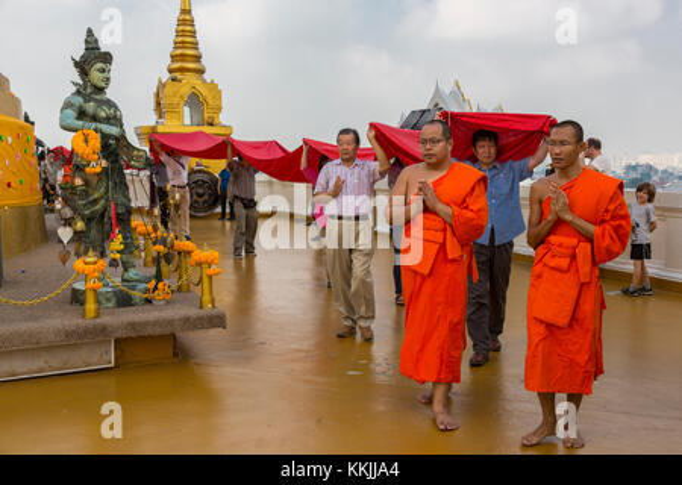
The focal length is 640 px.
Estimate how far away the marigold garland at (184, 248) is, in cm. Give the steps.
Endpoints: (172, 245), (197, 249)
True size ≈ 20.0 cm
Apparent size = √((197 - 172)² + (249 - 245)²) = 25 px
Depth = focal length × true size / apparent size = 640 × 20.0 / 25 = 512.0 cm
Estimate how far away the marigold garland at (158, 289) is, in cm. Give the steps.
Endpoints: (146, 292), (172, 292)
True size ≈ 18.9 cm
Apparent size = 172 - 146 = 26 px
Depth = focal length × true size / apparent size = 640 × 18.9 / 26 = 465.2 cm
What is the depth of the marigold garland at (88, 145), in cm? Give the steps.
Endpoints: (86, 129), (86, 161)
True size ≈ 21.8 cm
Apparent size = 161 - 129 = 32 px
Depth = focal length × true size / apparent size = 640 × 21.8 / 32 = 436.0 cm
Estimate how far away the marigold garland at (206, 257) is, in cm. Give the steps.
Endpoints: (190, 257), (219, 257)
True size ≈ 20.7 cm
Apparent size = 219 - 190 = 29 px
Depth = focal length × true size / apparent size = 640 × 20.7 / 29 = 456.8 cm
